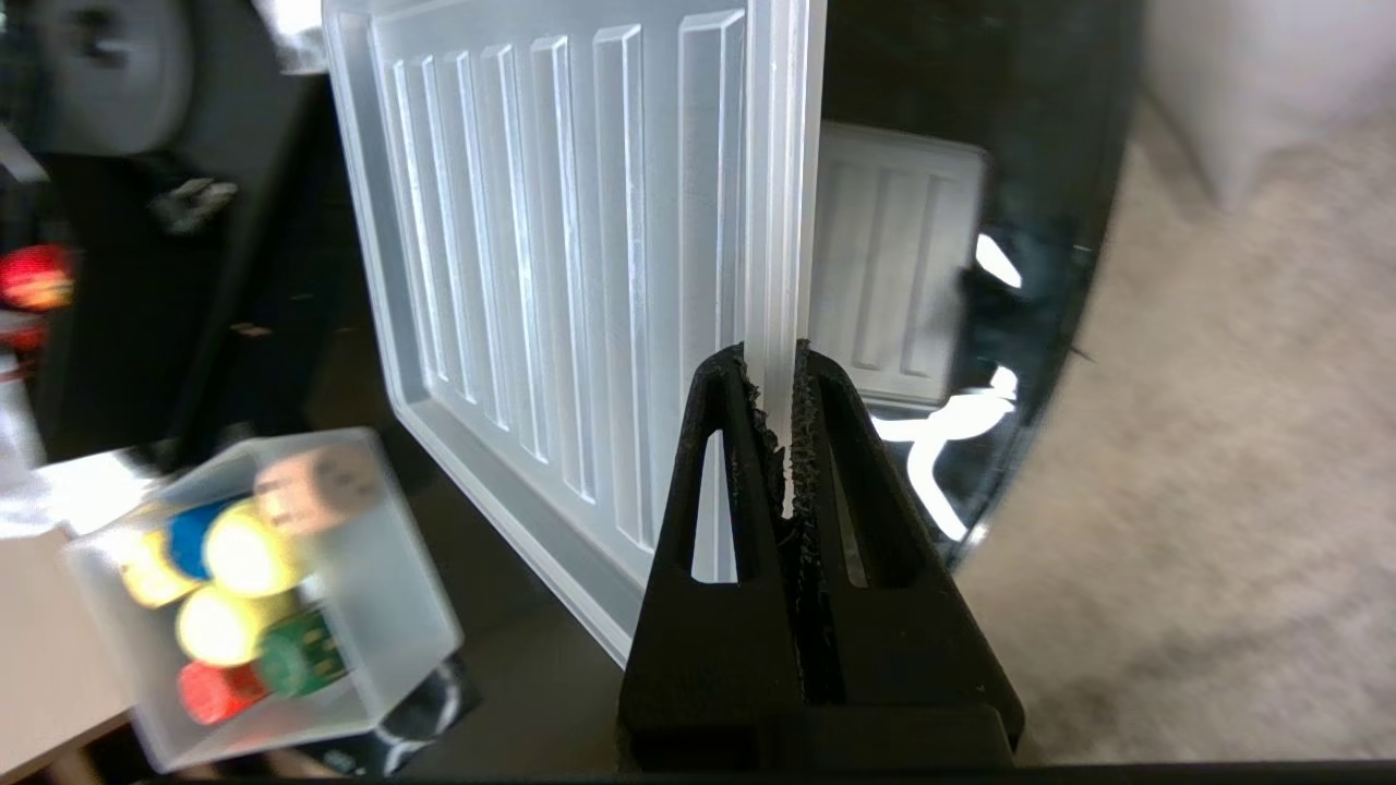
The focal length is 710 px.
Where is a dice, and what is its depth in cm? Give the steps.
Pixel: (317, 488)
Edges: (307, 451), (331, 526)
Apparent span = √((331 - 307)² + (526 - 451)²) = 79 px
Real span ≈ 4.9 cm
Depth = focal length · real span / apparent span = 710 · 4.9 / 79 = 44.0 cm
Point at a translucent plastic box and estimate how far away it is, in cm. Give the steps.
Pixel: (371, 584)
Edges: (207, 464), (322, 738)
Apparent span = √((322 - 207)² + (738 - 464)²) = 297 px
Real span ≈ 18.7 cm
Depth = focal length · real span / apparent span = 710 · 18.7 / 297 = 44.7 cm
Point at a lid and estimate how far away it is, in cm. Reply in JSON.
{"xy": [584, 132], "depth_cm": 18.4}
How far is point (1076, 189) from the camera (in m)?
0.293
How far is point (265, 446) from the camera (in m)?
0.423
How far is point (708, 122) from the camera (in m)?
0.150
